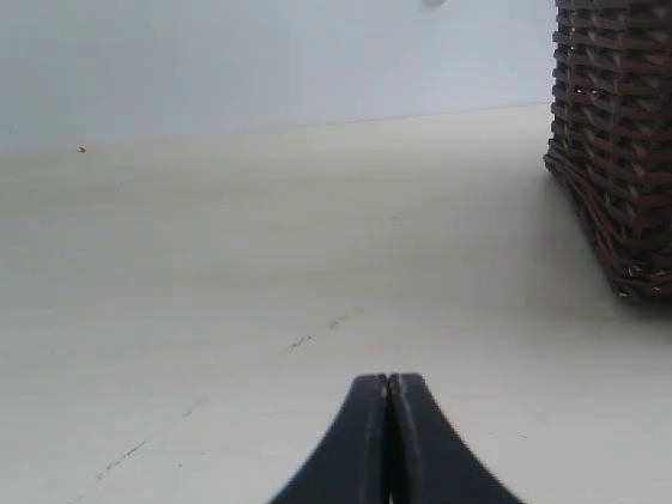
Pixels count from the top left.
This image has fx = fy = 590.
Hey, is the dark brown wicker basket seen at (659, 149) within 160 millimetres of your fingertips right now? (Y/N)
N
